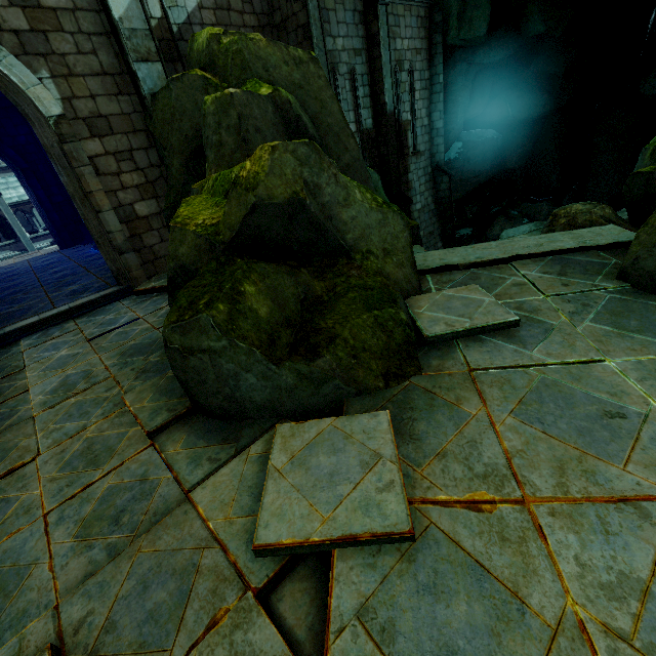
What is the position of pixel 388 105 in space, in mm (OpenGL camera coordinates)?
(2214, 8093, -11906)

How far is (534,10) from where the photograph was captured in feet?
41.9

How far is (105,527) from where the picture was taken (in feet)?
8.49

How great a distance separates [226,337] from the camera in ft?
9.83

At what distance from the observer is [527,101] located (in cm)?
1762

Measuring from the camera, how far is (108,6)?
20.0ft

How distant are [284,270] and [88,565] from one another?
298 cm

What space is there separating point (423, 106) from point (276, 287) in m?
14.7

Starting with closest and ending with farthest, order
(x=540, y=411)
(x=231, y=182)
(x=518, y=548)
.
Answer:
(x=518, y=548), (x=540, y=411), (x=231, y=182)

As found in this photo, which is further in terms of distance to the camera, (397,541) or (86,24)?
(86,24)

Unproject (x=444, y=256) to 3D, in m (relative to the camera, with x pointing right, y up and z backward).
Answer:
(1.97, 1.21, -5.57)

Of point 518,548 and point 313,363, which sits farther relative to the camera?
point 313,363

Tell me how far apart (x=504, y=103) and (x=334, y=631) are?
23559 millimetres

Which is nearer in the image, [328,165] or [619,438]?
[619,438]

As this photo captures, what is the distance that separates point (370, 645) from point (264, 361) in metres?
2.05

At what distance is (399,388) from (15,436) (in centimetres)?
438

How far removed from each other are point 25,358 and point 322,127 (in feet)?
23.0

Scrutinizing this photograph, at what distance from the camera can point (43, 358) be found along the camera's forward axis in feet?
18.2

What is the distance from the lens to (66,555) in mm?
2449

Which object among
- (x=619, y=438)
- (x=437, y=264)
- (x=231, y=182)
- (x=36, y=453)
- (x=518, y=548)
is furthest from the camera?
(x=437, y=264)

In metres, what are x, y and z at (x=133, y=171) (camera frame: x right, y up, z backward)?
(-4.30, 3.46, -7.27)

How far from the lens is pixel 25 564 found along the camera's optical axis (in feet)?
7.98

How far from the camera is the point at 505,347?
3344 millimetres
